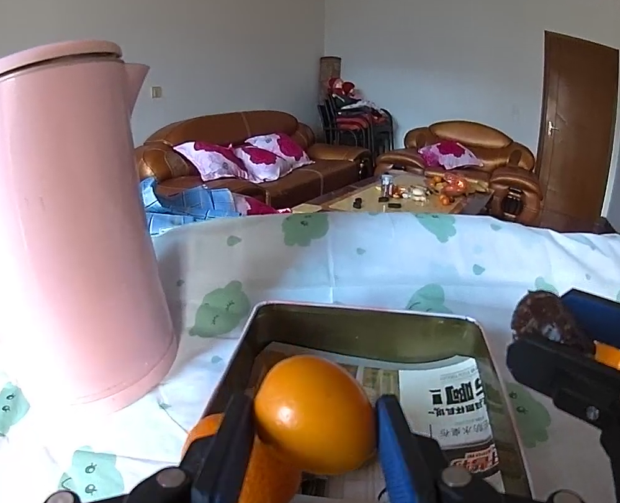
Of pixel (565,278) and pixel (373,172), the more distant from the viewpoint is pixel (373,172).
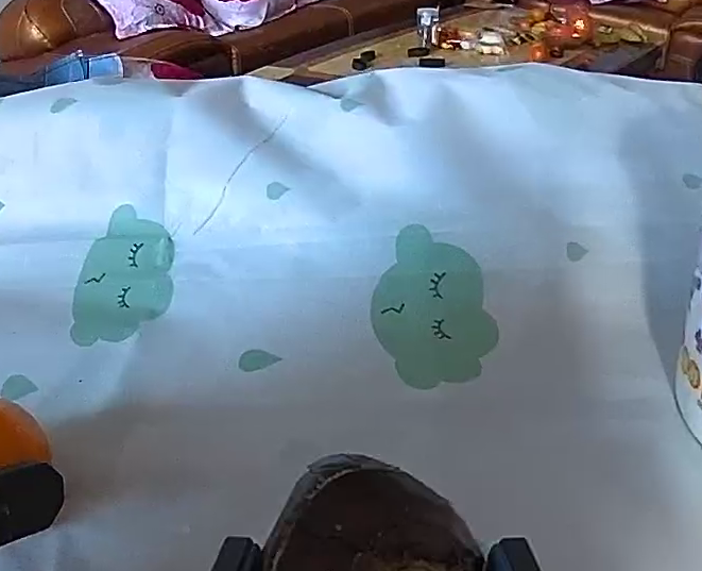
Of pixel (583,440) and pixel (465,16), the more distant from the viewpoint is pixel (465,16).
